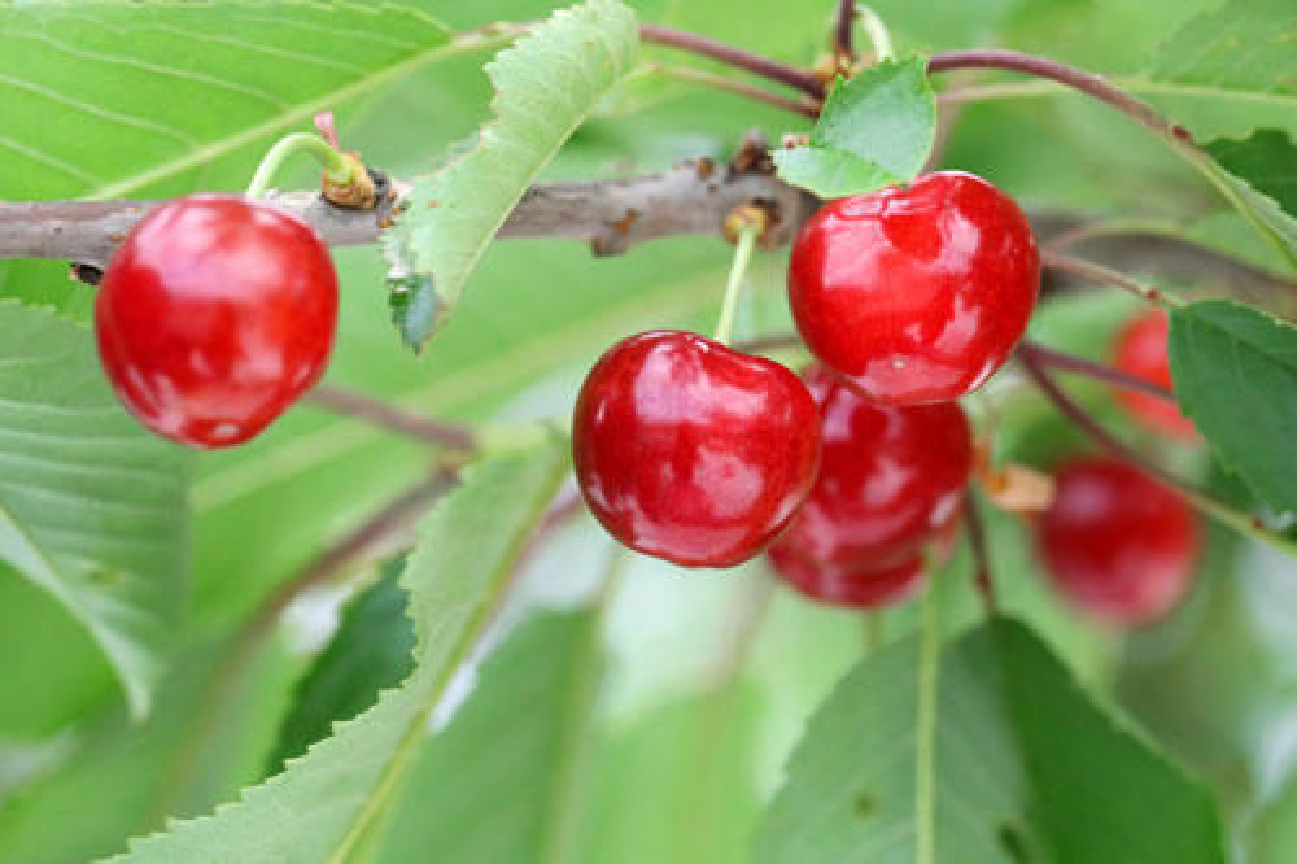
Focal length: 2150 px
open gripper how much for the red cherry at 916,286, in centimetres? 2.2
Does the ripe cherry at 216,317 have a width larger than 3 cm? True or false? False
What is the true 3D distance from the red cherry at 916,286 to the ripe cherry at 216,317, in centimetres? 6.0
